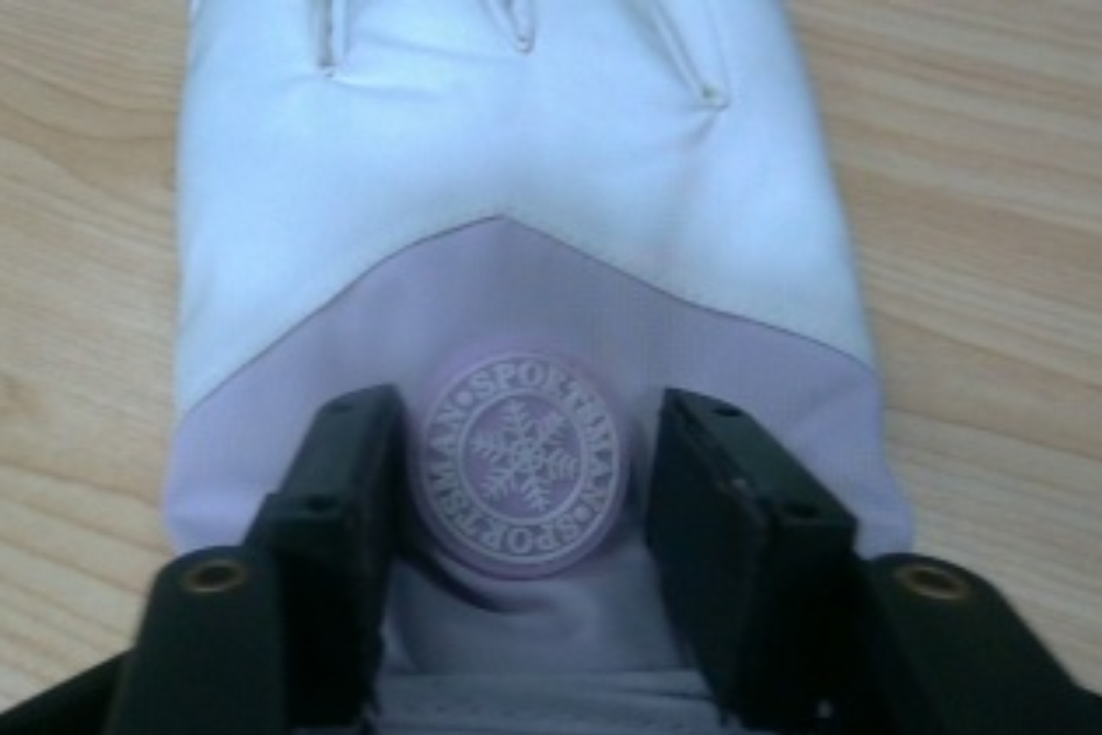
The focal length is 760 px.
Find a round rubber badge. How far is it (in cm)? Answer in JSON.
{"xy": [519, 446], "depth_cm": 9.6}
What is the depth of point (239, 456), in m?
0.10
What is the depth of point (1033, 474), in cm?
12.1
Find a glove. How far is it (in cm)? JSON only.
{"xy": [509, 218], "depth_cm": 10.9}
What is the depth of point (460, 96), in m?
0.12
